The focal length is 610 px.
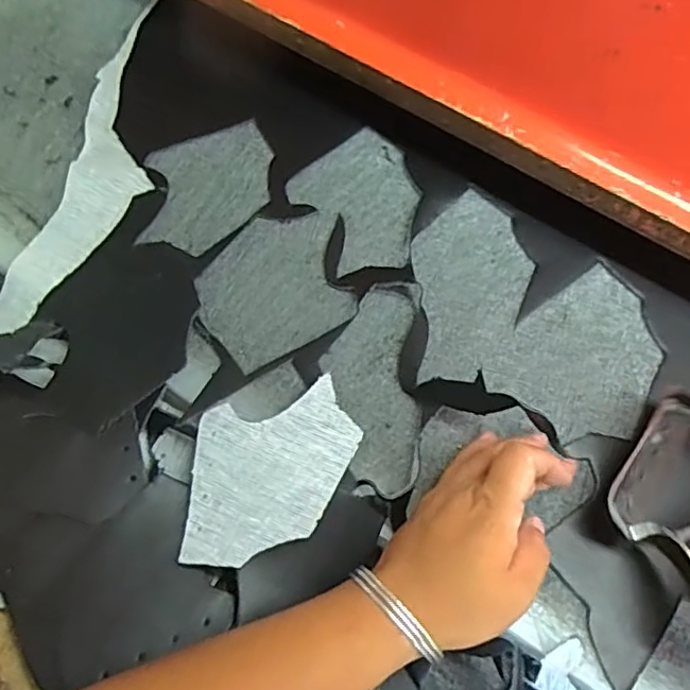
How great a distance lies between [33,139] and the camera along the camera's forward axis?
49.7 centimetres

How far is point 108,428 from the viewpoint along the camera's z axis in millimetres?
408

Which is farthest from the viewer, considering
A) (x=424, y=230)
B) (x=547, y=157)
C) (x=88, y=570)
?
(x=424, y=230)

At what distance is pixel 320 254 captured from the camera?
46.7cm

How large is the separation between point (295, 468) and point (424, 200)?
0.237 metres

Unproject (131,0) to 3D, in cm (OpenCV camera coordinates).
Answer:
(-20.3, -32.6, 57.3)

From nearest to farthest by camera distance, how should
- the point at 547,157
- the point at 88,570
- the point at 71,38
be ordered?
the point at 88,570, the point at 547,157, the point at 71,38

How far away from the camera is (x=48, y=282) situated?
442mm

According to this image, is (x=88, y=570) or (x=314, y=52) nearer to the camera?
(x=88, y=570)

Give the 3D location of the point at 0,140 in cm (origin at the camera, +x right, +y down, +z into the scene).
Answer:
(-28.2, -16.7, 49.6)

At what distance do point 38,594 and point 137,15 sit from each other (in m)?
0.491

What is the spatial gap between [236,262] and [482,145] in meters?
0.206

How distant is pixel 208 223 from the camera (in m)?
0.473

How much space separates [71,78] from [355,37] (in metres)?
0.252

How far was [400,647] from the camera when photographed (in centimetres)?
31.1

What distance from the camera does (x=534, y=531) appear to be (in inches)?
13.46

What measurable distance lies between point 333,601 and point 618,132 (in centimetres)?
34.8

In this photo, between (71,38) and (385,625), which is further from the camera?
(71,38)

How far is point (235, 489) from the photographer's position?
1.295 feet

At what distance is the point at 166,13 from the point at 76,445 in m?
0.409

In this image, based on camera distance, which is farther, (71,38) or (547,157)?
(71,38)

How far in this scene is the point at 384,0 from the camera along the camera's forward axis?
0.434m

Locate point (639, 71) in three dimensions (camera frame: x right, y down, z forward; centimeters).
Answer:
(17.9, -16.6, 36.8)
